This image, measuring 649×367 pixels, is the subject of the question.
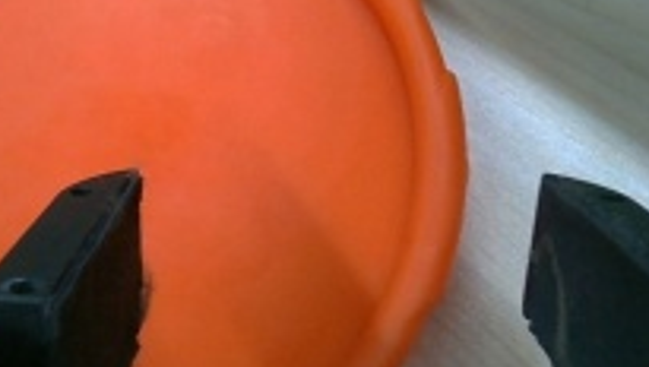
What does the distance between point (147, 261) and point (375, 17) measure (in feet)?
0.230

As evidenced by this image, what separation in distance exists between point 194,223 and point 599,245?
0.086 meters

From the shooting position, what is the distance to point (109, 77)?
0.162 metres

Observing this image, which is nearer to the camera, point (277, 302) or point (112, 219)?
point (112, 219)

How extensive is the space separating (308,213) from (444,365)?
3.8 cm

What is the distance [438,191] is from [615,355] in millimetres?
42

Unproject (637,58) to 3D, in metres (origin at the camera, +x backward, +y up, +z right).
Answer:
(-0.142, 0.025, 0.062)

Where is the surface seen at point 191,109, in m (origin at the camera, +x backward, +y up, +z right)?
(-0.155, 0.017, -0.030)

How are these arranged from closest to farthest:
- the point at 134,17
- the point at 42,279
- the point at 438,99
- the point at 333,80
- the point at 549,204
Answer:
the point at 42,279 < the point at 549,204 < the point at 438,99 < the point at 333,80 < the point at 134,17

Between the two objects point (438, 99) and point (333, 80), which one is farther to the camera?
point (333, 80)

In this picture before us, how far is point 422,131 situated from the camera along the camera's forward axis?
0.121m

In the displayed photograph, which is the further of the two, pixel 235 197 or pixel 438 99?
pixel 235 197

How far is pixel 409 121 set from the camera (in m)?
0.133

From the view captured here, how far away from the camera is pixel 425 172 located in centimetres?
11.7

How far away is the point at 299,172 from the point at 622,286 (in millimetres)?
75

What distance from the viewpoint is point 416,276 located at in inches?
4.36

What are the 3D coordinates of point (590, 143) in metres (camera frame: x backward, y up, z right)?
(-0.138, 0.008, 0.051)

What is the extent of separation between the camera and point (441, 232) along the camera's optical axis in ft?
0.373

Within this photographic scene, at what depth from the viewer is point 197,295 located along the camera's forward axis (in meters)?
0.140

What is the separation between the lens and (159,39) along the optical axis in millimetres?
162

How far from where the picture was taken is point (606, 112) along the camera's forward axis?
0.140 meters

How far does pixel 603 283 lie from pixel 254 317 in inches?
2.77

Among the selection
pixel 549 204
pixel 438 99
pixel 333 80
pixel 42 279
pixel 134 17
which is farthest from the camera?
pixel 134 17
